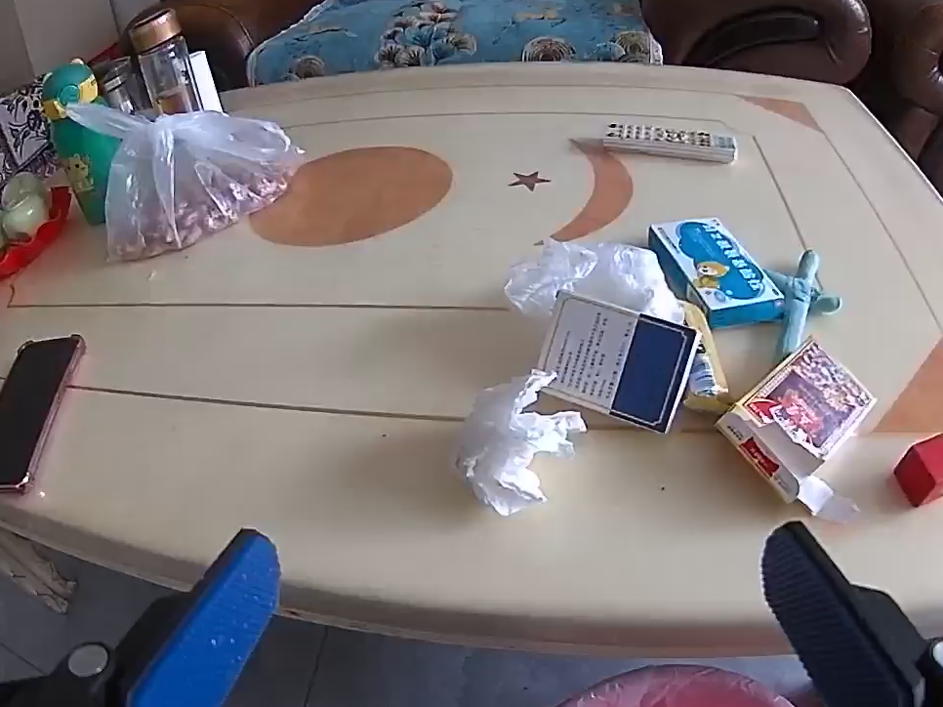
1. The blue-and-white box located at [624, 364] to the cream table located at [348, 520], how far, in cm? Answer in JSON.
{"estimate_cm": 17.7}
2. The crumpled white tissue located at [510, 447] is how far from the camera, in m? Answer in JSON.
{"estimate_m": 0.283}
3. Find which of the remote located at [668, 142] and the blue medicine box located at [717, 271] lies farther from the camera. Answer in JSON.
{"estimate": "remote"}
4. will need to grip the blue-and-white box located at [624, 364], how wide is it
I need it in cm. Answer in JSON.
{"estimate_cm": 6.1}
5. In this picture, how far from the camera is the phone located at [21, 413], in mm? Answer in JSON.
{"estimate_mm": 355}
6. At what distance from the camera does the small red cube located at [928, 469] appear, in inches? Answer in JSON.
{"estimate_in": 11.0}
